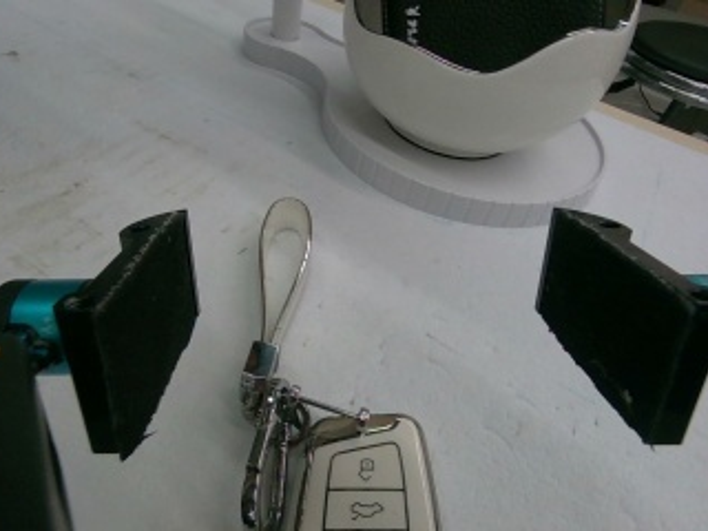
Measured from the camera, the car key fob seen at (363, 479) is 0.126 m away.
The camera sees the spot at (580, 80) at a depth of 0.204 m.
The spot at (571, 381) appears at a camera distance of 0.178 m.
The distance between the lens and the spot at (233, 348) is 0.164 m.
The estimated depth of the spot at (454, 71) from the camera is 0.197 m.
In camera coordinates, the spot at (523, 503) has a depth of 0.142 m.
